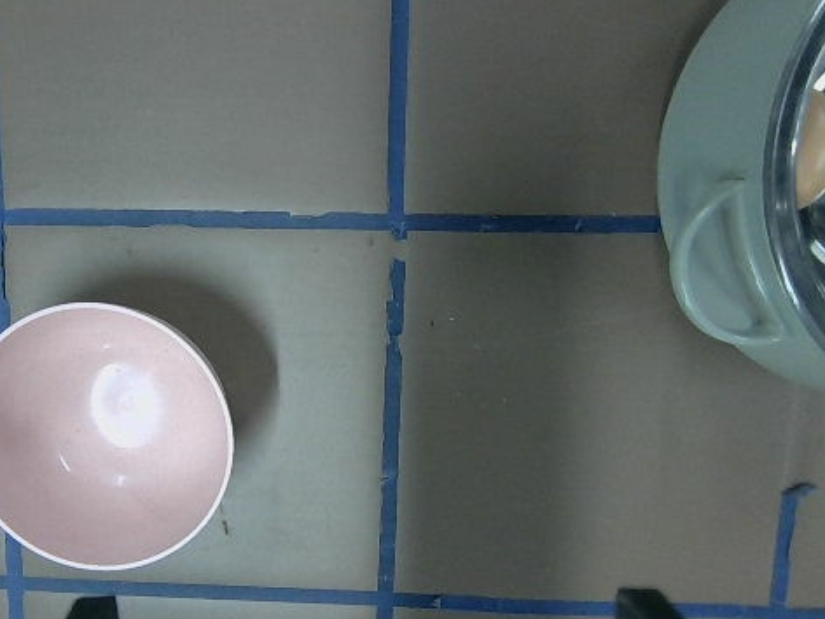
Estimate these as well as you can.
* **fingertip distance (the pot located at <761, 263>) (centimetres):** 27
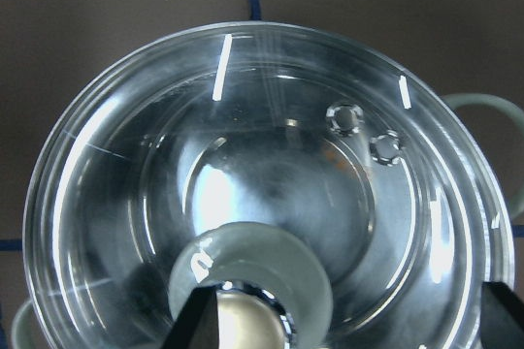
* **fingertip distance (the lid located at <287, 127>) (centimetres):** 15
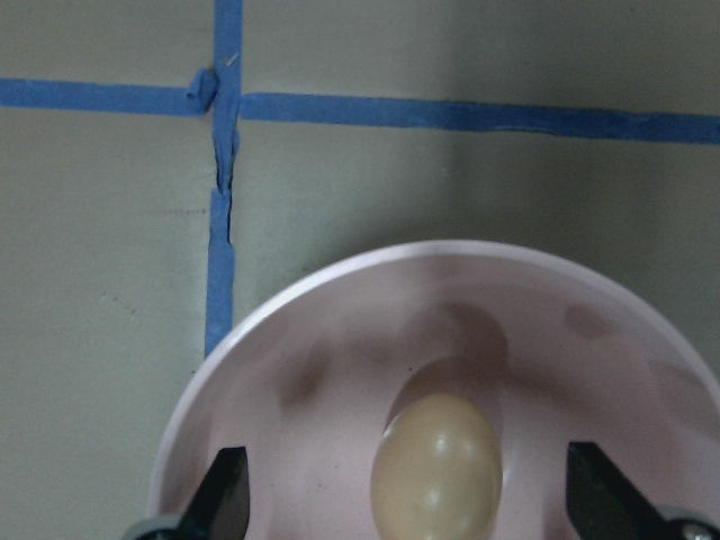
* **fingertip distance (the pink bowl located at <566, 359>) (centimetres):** 6
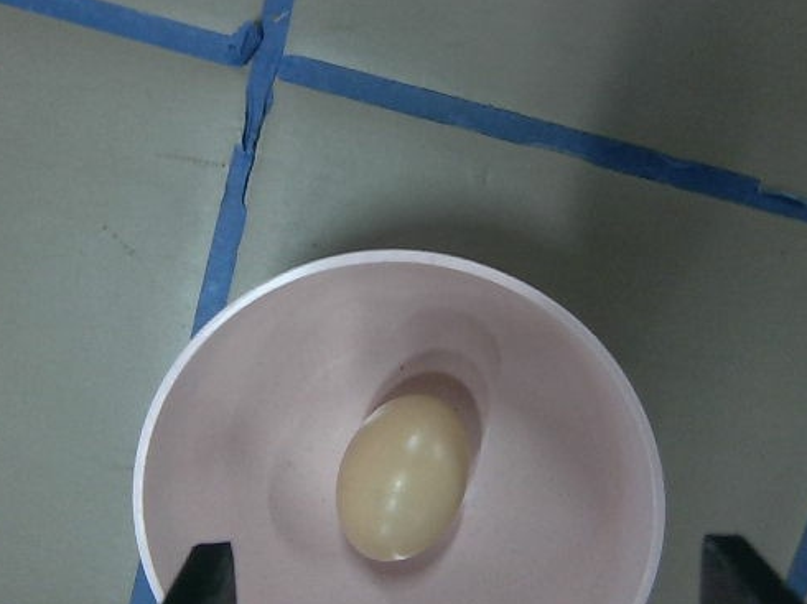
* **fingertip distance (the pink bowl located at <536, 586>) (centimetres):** 10
